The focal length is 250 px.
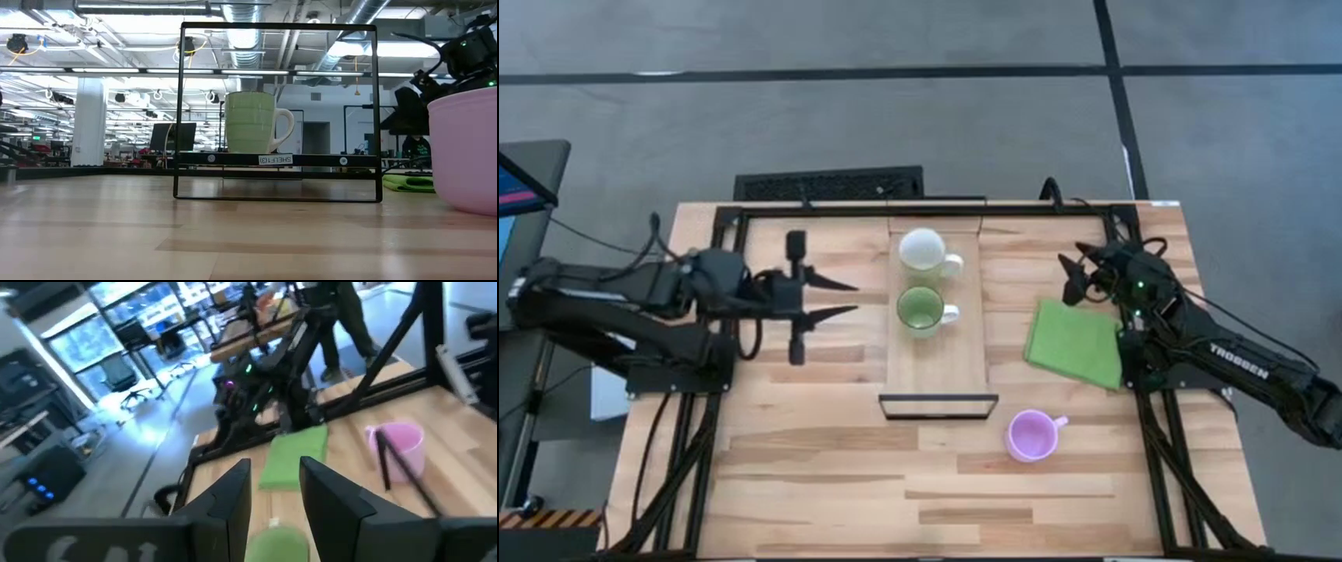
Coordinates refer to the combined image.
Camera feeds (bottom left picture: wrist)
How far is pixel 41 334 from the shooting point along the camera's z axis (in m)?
4.279

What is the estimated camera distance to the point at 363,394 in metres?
0.699

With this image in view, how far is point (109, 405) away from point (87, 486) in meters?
2.372

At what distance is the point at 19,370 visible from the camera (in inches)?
126.41

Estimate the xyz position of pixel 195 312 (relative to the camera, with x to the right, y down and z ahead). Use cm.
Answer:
(-84.4, -169.4, 379.4)

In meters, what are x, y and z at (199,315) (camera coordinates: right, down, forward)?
(-0.772, -1.644, 3.790)

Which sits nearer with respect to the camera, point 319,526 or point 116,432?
point 319,526

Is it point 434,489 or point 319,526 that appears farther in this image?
point 434,489

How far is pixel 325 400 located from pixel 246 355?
0.361 metres

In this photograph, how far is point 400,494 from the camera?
1.533ft

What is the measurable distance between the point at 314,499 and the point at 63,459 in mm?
3595

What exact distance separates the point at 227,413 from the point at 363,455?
1.105 ft

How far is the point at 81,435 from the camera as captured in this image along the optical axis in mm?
3884

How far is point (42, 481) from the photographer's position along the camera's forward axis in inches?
104.76

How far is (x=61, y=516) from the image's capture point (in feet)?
8.454

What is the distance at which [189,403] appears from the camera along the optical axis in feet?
12.155
